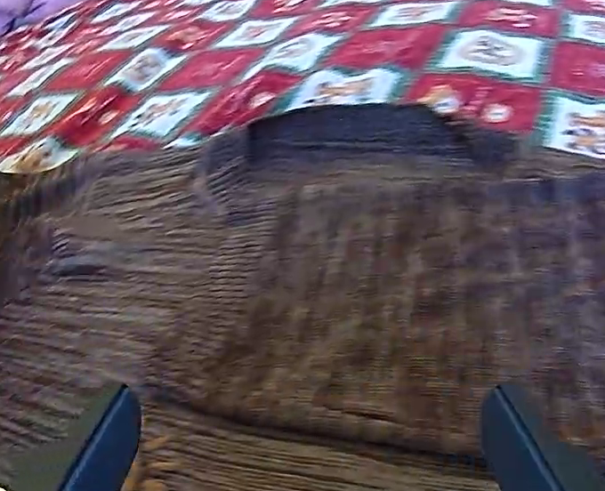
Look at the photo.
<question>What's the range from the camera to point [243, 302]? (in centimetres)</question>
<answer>24.7 cm</answer>
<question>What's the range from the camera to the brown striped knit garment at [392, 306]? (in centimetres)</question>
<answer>22.9 cm</answer>
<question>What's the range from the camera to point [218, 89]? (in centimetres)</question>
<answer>48.5 cm</answer>
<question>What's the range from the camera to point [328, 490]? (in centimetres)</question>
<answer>17.3 cm</answer>
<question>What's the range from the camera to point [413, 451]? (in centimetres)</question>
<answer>17.8 cm</answer>
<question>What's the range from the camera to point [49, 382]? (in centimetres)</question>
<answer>23.6 cm</answer>
